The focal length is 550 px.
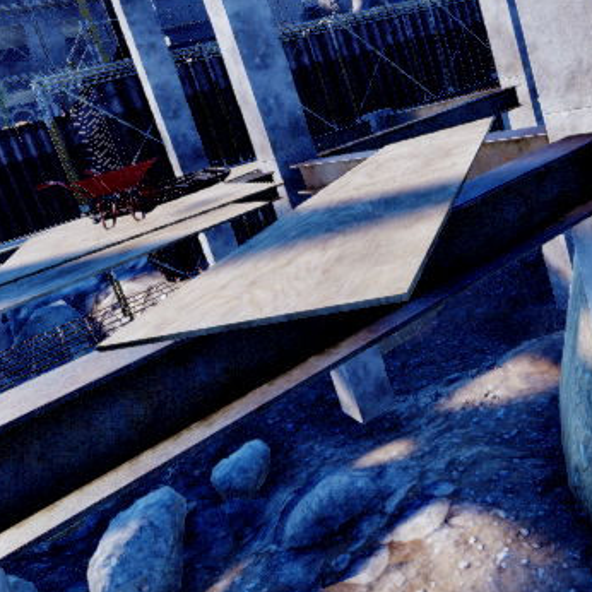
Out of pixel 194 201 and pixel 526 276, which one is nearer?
pixel 194 201

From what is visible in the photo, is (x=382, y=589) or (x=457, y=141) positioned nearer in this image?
(x=457, y=141)

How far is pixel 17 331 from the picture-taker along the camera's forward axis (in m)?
17.2

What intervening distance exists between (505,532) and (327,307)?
16.8 ft

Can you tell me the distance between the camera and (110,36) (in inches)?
1405

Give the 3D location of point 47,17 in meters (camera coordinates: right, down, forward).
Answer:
(-15.64, -17.75, 34.35)

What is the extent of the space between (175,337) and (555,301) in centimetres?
1109

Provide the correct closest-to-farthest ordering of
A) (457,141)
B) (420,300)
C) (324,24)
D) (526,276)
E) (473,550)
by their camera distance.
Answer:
1. (420,300)
2. (457,141)
3. (473,550)
4. (526,276)
5. (324,24)

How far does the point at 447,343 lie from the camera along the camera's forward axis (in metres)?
11.5

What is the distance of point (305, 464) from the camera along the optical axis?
9.06 m

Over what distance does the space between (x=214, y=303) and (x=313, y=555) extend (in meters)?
5.49

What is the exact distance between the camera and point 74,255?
4.44 metres

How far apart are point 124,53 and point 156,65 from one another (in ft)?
17.8

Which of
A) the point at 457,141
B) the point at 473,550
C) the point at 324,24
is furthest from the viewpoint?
the point at 324,24

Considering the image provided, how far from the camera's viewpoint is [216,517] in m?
8.65

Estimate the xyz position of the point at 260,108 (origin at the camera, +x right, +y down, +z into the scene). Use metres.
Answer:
(-0.44, -2.45, 6.89)

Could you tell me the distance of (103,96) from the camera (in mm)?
14883

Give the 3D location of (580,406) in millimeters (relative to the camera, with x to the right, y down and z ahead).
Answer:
(3079, 1159, 5834)

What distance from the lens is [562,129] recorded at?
10.1 ft

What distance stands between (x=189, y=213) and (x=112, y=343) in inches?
112

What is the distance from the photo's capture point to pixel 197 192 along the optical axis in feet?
22.0

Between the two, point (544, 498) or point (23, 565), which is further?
point (23, 565)

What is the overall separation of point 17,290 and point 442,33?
19.2 metres
